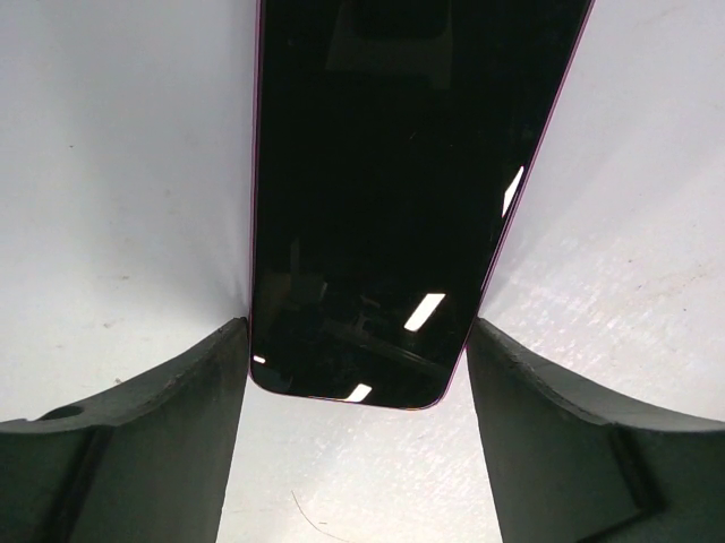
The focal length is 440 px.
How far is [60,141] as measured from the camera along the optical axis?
11.9cm

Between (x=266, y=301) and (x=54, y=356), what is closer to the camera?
(x=266, y=301)

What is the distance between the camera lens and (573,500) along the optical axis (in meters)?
0.076

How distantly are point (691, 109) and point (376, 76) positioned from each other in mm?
84

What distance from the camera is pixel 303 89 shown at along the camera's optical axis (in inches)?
3.92

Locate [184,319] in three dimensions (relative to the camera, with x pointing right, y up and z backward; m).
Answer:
(-0.060, -0.017, -0.149)

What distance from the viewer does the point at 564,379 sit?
0.296ft

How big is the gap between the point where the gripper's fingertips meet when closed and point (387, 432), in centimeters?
5.8

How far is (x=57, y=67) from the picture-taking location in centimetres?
10.9

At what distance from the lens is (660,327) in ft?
0.493

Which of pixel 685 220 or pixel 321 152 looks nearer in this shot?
pixel 321 152

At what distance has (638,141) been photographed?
117 mm

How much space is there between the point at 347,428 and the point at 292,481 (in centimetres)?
4.3

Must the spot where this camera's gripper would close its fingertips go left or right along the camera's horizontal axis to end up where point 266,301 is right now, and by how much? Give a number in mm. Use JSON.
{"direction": "left", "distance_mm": 27}

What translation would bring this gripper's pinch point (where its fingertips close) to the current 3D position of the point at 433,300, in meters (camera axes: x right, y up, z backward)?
(0.024, 0.009, 0.016)

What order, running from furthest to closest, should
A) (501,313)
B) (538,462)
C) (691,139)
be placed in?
(501,313)
(691,139)
(538,462)

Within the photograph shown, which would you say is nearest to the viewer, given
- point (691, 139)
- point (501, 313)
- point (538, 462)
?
point (538, 462)

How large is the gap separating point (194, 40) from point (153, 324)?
0.092 m

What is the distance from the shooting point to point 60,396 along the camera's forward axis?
0.555 feet

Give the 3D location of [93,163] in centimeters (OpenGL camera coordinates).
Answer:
(-7.4, 3.0, -12.2)

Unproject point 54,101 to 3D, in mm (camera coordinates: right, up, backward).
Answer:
(-79, 44, -113)

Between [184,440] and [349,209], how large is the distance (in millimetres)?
67

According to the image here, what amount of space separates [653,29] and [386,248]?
0.273 feet

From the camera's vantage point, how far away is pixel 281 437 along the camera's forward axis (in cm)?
18.0

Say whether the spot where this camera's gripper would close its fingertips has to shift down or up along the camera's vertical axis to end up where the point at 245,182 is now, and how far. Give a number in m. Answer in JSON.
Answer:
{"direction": "up", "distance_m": 0.042}

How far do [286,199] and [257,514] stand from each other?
0.551 feet

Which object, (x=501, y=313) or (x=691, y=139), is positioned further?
(x=501, y=313)
